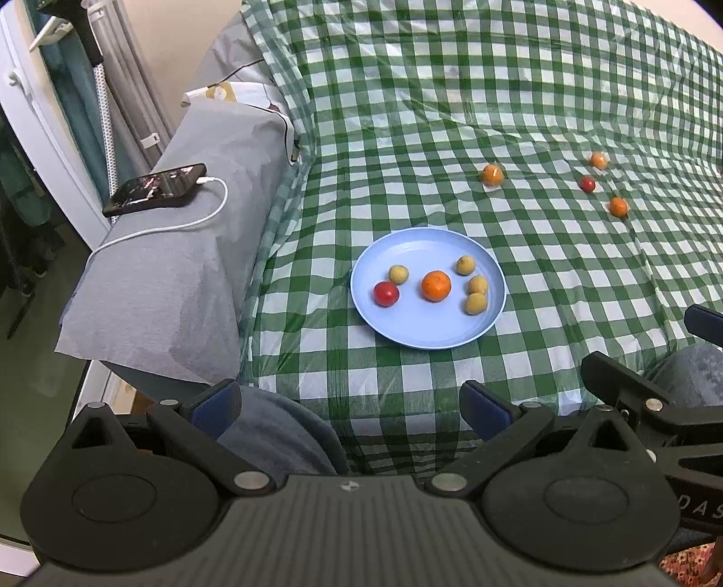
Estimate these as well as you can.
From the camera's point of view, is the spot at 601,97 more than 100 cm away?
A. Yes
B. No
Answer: B. No
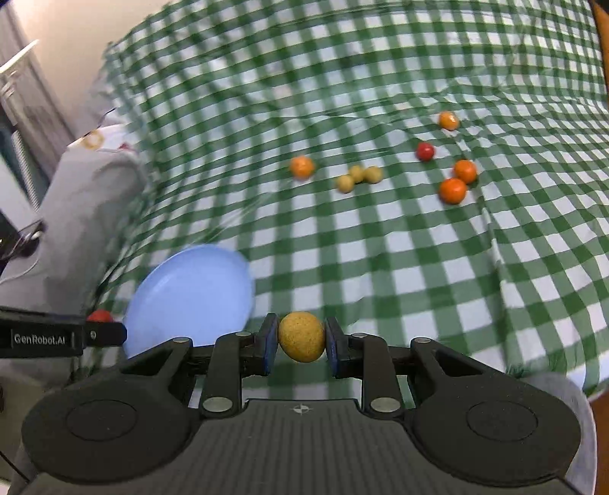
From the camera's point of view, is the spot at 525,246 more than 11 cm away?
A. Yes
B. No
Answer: A. Yes
